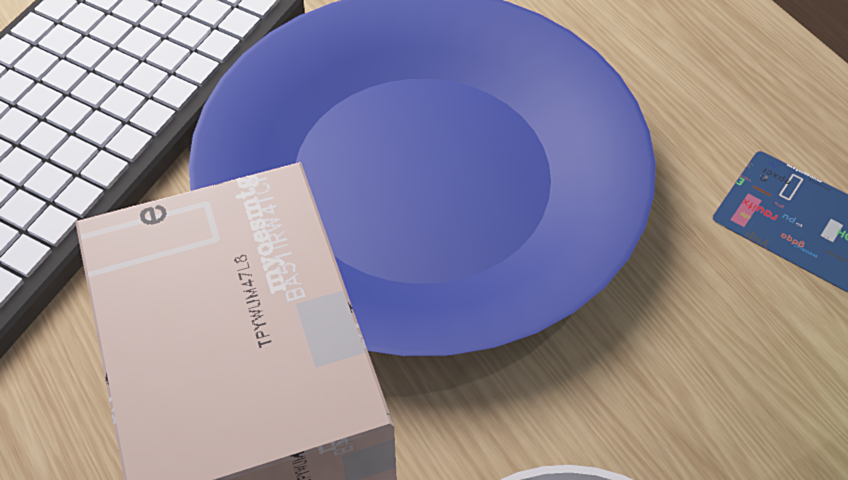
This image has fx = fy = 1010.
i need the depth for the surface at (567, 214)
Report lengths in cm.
48.9 centimeters.
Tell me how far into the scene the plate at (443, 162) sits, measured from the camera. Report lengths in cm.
51.1 centimeters.
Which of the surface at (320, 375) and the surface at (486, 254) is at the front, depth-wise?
The surface at (320, 375).
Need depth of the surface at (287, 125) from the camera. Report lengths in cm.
52.0 centimeters.
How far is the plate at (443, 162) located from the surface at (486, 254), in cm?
5.9 centimeters.
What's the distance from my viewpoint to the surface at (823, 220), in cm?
49.6 centimeters.
